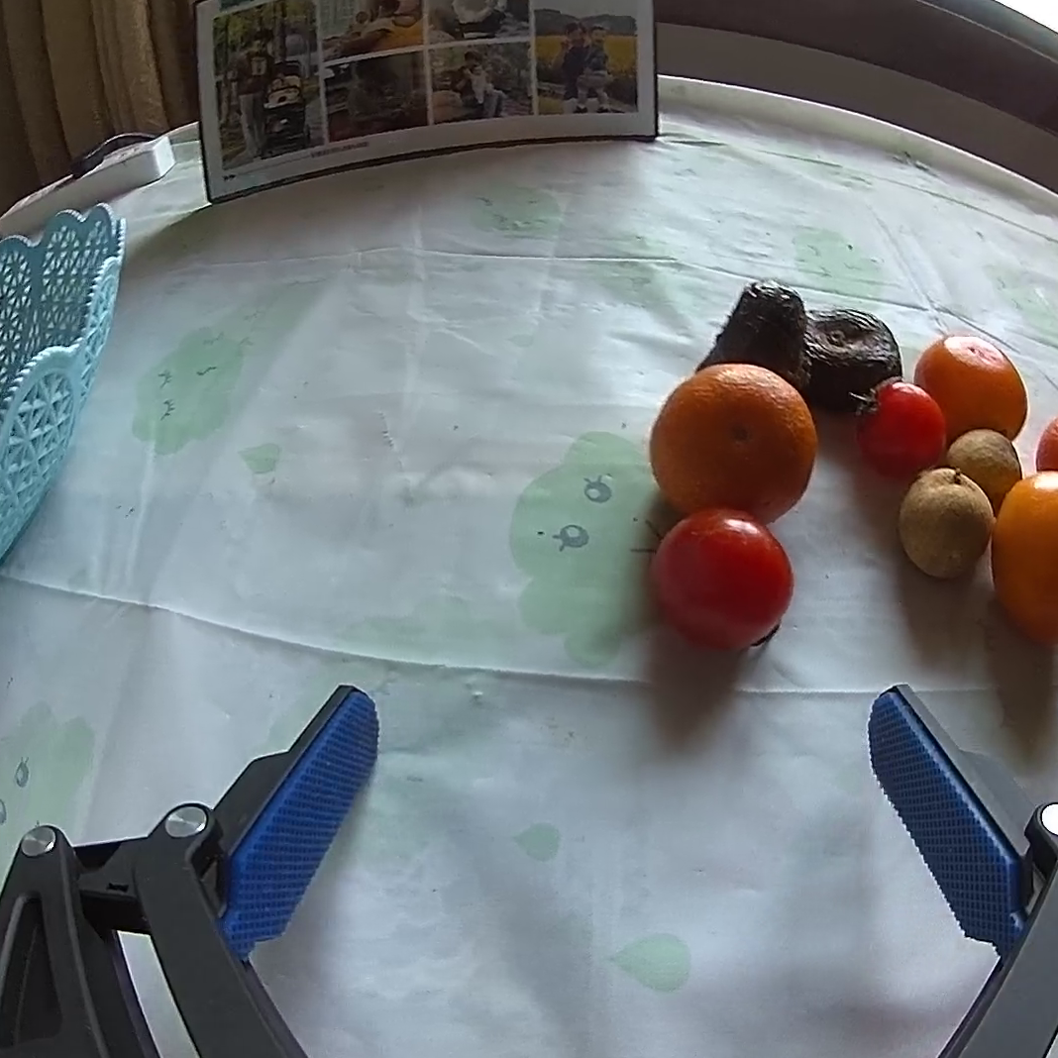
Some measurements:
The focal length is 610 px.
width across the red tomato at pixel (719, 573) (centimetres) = 2.9
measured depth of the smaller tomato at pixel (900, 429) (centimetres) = 15.6
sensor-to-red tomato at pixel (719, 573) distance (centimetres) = 11.6
